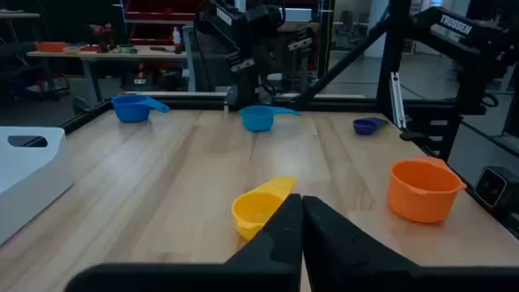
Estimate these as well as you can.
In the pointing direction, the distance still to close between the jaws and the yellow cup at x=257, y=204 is 23 centimeters.
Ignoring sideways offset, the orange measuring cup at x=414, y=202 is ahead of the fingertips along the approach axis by 22 centimeters.
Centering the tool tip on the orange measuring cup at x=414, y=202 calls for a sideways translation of 16 centimeters right.
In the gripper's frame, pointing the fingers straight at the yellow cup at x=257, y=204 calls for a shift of 4 centimeters left and 12 centimeters down.
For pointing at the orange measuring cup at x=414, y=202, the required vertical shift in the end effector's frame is down.
